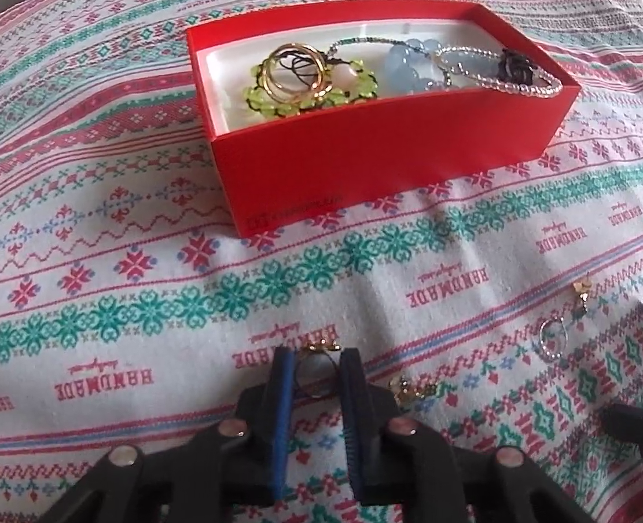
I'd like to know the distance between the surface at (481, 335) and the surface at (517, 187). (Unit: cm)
8.6 centimetres
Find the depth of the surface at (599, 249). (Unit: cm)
14.7 centimetres
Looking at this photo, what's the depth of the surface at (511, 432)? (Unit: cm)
10.6 centimetres
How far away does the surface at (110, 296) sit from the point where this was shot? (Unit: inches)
4.8 inches
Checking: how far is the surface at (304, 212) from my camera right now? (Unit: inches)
5.9 inches
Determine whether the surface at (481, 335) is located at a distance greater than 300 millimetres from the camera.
no
